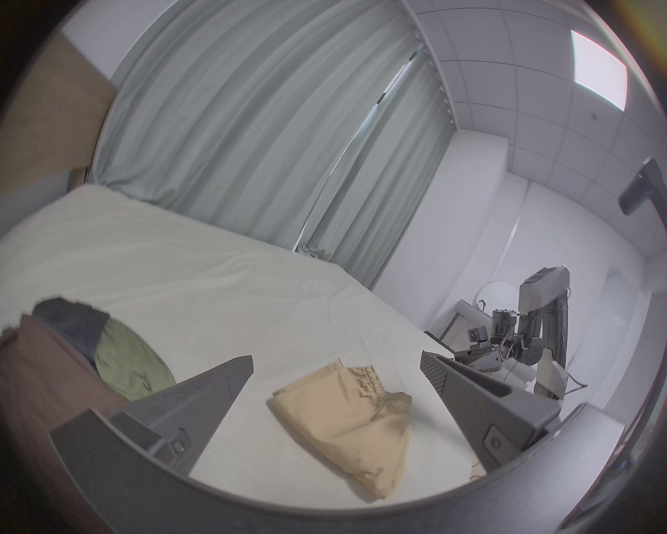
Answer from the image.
Question: what depth is the spot at pixel (212, 285) at
I need it in m. Answer in JSON.
Answer: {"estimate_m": 0.46}

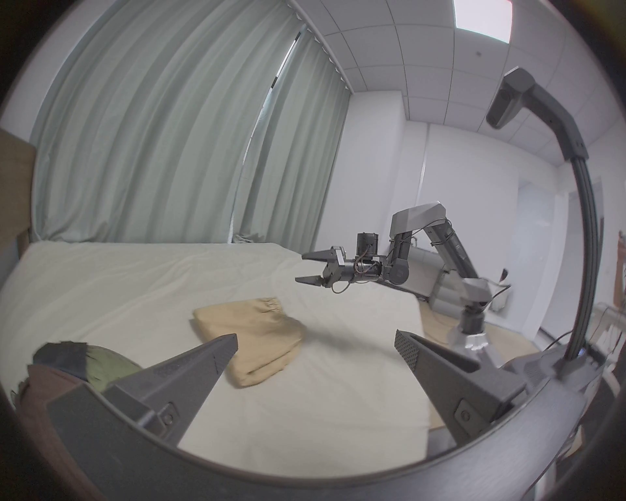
Question: what depth is the spot at pixel (210, 191) at
I need it in m. Answer in JSON.
Answer: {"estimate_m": 1.08}

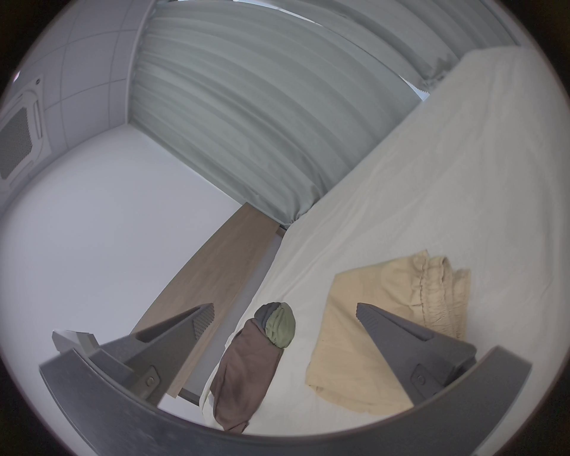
Question: what depth is the spot at pixel (245, 282) at
I need it in m. Answer in JSON.
Answer: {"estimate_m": 1.02}

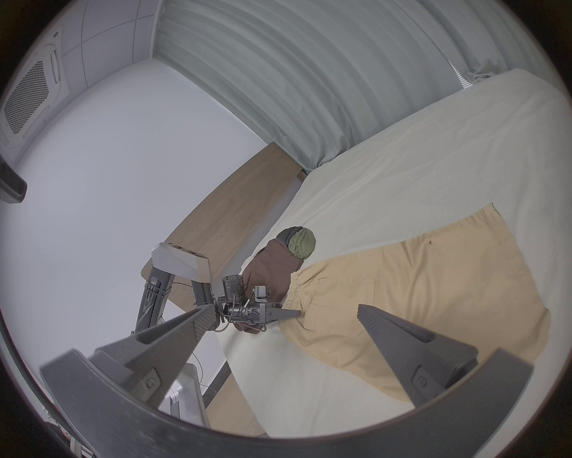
Question: what depth is the spot at pixel (245, 127) at
I need it in m. Answer in JSON.
Answer: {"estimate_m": 1.31}

